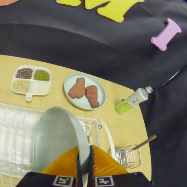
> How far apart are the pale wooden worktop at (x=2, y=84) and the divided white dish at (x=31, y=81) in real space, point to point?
13.3 centimeters
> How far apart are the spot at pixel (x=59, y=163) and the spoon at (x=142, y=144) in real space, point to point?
31.9 centimeters
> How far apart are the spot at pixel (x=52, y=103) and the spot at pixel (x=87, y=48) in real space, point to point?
39.1 centimeters
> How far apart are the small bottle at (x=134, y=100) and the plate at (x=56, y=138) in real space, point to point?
36.3 centimeters
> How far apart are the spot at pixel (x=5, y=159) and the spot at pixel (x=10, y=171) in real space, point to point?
4.6 centimeters
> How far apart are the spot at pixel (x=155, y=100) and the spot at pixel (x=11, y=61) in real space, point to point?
117.1 centimeters
